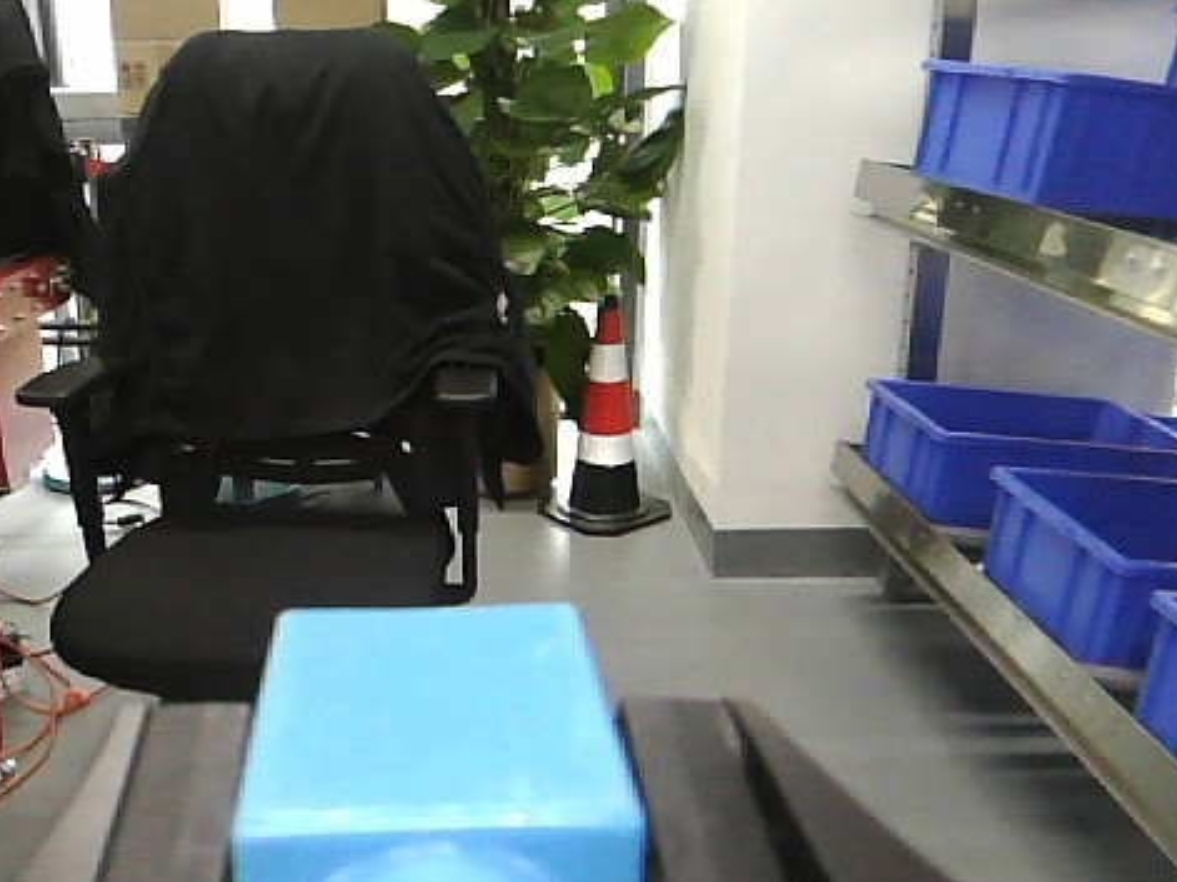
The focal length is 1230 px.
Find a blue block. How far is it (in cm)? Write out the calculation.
Pixel: (438, 840)
Endpoints: (233, 850), (643, 850)
Size in the image = 643 - 233 = 410 px
Real size ~ 2.8 cm
Distance = focal length * real size / size in the image = 1230 * 2.8 / 410 = 8.4 cm
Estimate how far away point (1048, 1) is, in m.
2.292
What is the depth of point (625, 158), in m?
2.933
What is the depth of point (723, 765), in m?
0.095
